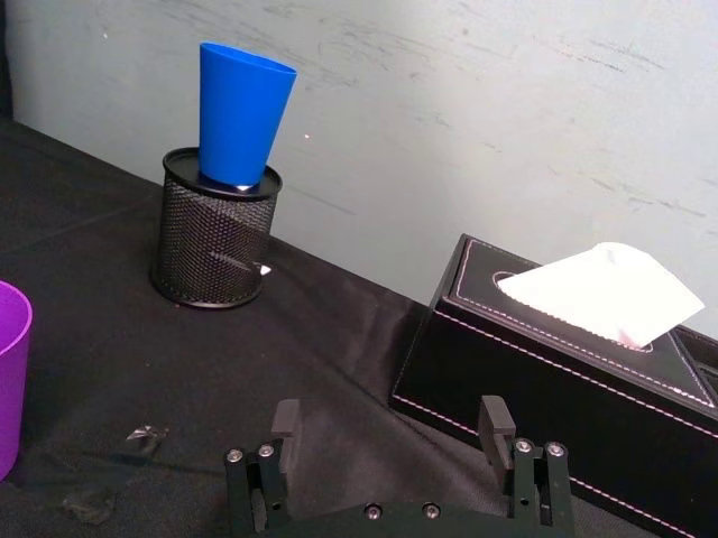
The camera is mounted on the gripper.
The distance from the camera to the spot at column 666, row 196 is 550 mm.
The range from the camera to the spot at column 164, row 261 is 325 mm.
From where the picture was taken, the spot at column 482, row 364 is about 271 mm away.
Compared with the spot at column 606, row 414, the spot at column 325, row 85 is farther from the lens by 391 mm.
The estimated depth of the spot at column 478, row 258 from the camera is 339 mm.
The distance from the camera to the spot at column 112, row 276 is 333 mm.
